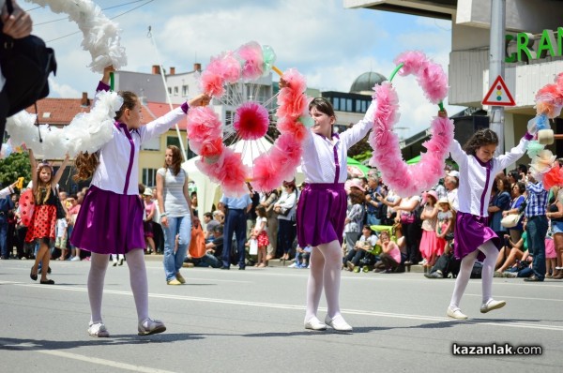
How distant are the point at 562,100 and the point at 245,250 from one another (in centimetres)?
1312

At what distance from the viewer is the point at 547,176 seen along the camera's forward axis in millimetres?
11758

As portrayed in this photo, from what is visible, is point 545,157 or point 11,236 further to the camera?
point 11,236

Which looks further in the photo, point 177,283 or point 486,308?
point 177,283

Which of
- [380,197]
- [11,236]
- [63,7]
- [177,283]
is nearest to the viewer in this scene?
[63,7]

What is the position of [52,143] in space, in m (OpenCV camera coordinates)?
(-1.74, -0.32, 7.76)

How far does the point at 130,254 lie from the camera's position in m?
8.60

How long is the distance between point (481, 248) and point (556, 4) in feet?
79.6

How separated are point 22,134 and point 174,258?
8.07 metres

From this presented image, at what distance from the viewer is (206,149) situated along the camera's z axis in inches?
350

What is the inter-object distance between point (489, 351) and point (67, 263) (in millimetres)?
18366

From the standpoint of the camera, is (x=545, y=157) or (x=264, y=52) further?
(x=545, y=157)

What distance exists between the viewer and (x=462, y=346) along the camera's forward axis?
7793 millimetres

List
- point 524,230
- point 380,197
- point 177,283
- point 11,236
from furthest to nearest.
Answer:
point 11,236 > point 380,197 > point 524,230 > point 177,283

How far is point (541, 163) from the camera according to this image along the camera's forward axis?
1162 centimetres

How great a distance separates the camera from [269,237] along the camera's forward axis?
24.8 m

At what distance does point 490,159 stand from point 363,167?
20223 millimetres

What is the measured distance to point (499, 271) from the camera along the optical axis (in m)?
18.6

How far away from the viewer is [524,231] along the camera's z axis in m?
18.6

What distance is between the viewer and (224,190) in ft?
29.8

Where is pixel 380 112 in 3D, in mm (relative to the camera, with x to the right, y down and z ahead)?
(937, -697, 9688)

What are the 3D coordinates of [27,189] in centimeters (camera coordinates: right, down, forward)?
(-445, 6, 1797)

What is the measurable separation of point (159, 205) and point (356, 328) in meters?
6.36
